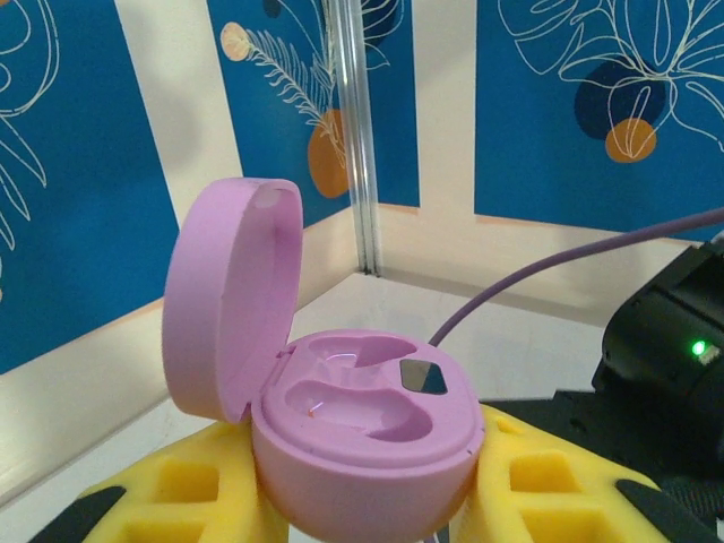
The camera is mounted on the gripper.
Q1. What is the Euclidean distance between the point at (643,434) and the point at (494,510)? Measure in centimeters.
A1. 17

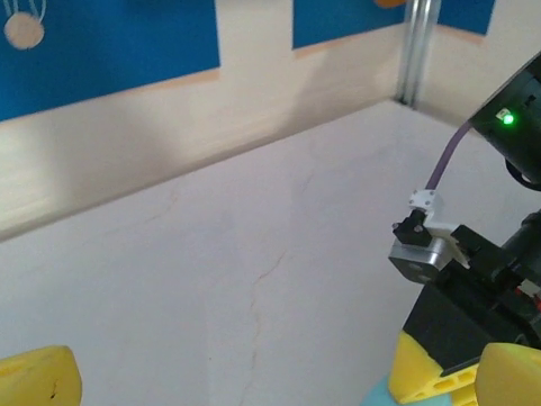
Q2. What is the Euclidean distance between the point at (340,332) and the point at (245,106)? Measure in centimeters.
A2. 39

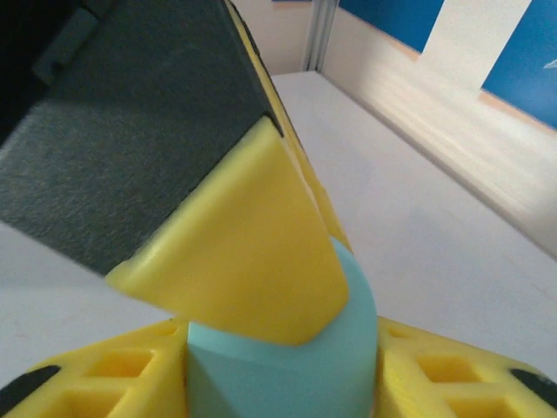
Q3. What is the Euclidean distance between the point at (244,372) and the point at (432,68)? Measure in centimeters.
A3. 63

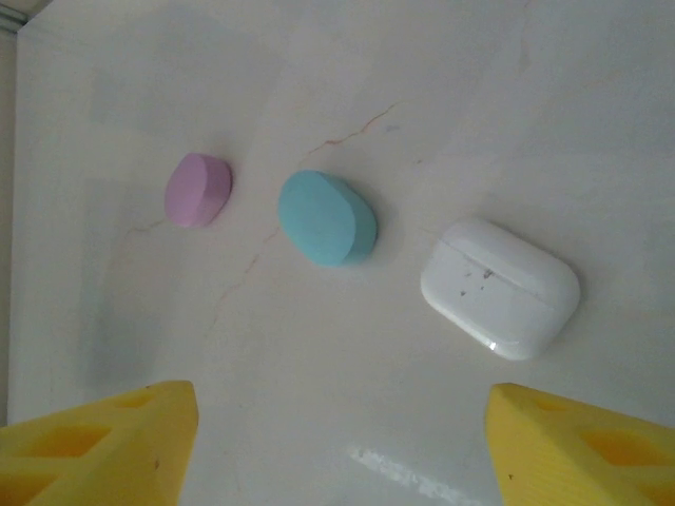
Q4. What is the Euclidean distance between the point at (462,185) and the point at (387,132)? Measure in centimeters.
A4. 5

